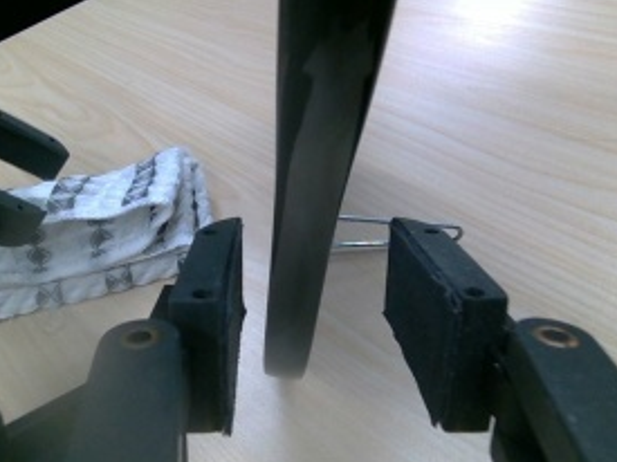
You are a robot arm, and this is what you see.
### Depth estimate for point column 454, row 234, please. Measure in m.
Around 0.25 meters

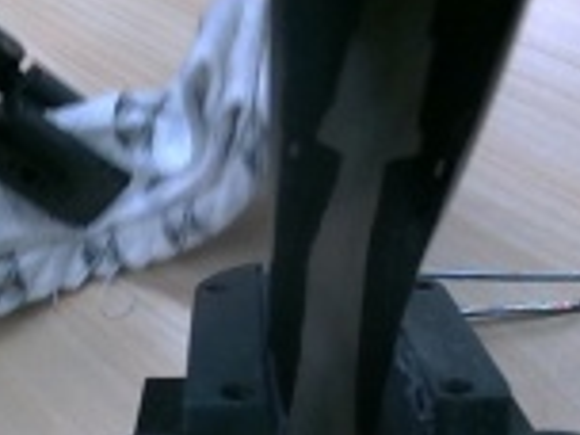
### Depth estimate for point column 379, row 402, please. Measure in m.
Around 0.09 meters

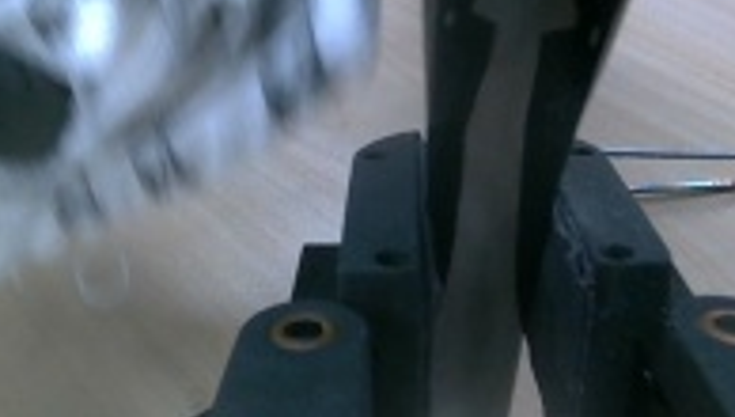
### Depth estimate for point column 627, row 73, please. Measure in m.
Around 0.25 meters

